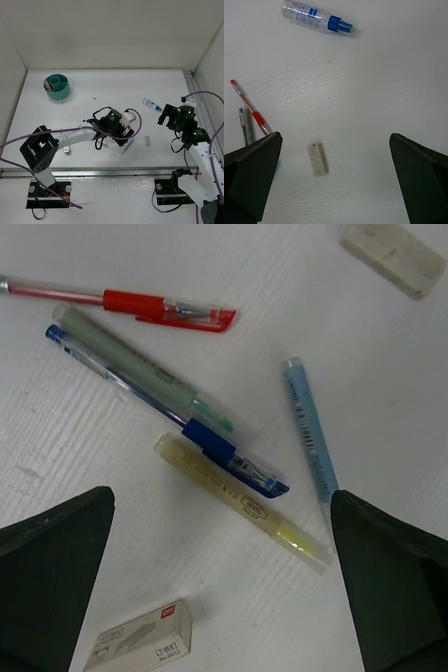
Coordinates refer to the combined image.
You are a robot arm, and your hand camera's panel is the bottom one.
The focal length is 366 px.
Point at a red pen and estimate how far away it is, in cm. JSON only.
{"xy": [97, 299], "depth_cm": 18.3}
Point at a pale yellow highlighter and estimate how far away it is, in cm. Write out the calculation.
Position in the image: (242, 504)
Endpoints: (158, 439), (329, 564)
Size in pixels = √((329 − 158)² + (564 − 439)²) = 212 px
Real size ≈ 12.3 cm
Distance from the camera = focal length × real size ÷ size in pixels = 366 × 12.3 ÷ 212 = 21.2 cm
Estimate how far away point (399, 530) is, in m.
0.098
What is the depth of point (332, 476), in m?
0.204
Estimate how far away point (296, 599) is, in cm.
21.7
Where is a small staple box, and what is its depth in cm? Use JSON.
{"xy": [139, 639], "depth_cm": 19.2}
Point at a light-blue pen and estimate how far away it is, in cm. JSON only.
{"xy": [311, 429], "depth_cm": 19.8}
